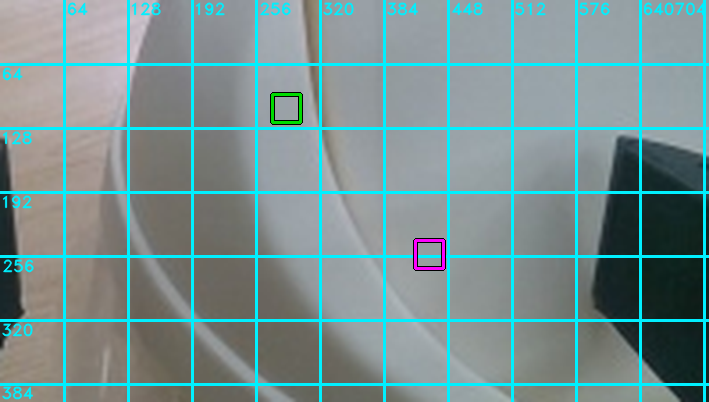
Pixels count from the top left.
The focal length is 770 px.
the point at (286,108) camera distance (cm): 9.8
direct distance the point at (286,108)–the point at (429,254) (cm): 2.9
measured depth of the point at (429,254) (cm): 11.0
